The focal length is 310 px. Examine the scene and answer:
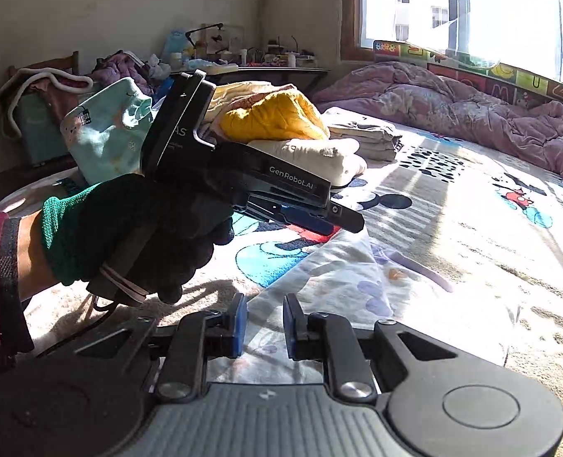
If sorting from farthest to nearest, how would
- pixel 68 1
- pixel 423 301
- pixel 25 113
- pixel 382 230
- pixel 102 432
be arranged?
pixel 68 1
pixel 25 113
pixel 382 230
pixel 423 301
pixel 102 432

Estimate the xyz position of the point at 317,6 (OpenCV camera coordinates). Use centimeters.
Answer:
(26.6, -149.0, 166.9)

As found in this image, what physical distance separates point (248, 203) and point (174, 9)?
6.259 feet

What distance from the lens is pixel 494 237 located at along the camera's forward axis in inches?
15.94

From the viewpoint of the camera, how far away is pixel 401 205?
481 mm

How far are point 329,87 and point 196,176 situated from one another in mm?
1662

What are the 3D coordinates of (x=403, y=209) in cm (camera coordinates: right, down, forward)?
(19.7, -3.1, 47.0)

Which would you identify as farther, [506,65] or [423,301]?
[506,65]

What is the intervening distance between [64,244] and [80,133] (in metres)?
0.387

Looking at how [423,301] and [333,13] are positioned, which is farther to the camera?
[333,13]

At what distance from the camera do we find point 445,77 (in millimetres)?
1311

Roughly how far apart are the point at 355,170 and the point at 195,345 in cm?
55.5

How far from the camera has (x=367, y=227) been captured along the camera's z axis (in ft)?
1.364

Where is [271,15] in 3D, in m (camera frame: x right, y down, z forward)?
(-0.056, -1.586, 1.898)

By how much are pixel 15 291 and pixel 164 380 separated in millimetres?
195

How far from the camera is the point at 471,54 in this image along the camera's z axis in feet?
3.946

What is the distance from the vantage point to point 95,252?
0.199 meters

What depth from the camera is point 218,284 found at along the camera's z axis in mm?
303

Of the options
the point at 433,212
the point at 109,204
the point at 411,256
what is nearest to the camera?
the point at 109,204

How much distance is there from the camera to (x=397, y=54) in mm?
1471

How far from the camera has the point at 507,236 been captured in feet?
1.348

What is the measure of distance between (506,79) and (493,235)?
1338 millimetres

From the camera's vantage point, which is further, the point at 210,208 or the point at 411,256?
the point at 411,256
